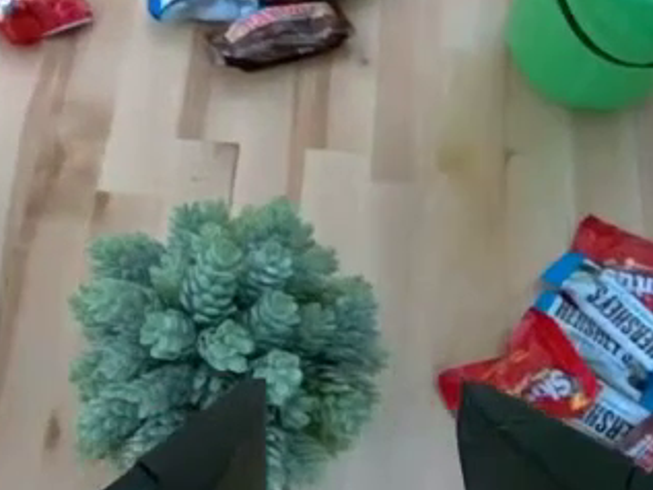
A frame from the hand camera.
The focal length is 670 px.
The width of the brown candy bar near column 279, row 36 is 1.5 inches.
The brown candy bar near column 279, row 36 and the plant near column 213, row 307 sit about 10.2 inches from each other.
The plant sits 10.4 inches from the camera.
Seen from the camera, the brown candy bar near column 279, row 36 lies at a depth of 17.7 inches.
The estimate for the length of the brown candy bar near column 279, row 36 is 3.7 inches.
